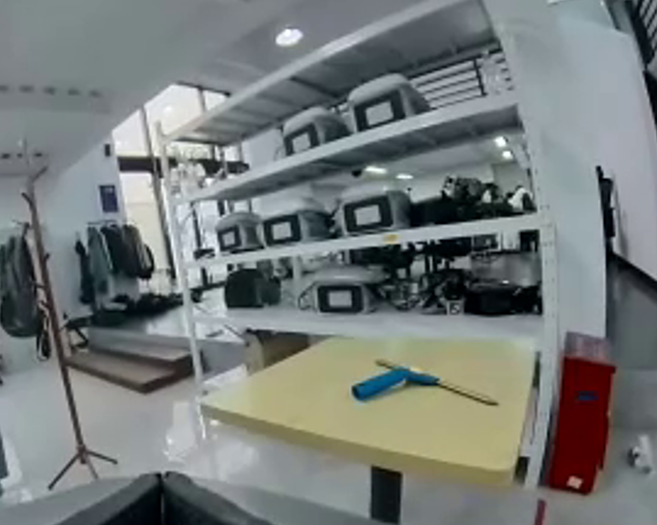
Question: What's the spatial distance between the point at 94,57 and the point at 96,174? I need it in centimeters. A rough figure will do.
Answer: approx. 273 cm

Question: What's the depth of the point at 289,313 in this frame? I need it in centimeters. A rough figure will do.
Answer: approx. 218 cm

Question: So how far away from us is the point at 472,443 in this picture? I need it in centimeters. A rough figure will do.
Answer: approx. 54 cm

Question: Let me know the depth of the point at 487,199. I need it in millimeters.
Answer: approx. 1712 mm

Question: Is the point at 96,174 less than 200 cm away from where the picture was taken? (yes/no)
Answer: no

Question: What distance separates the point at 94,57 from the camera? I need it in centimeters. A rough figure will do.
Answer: approx. 246 cm

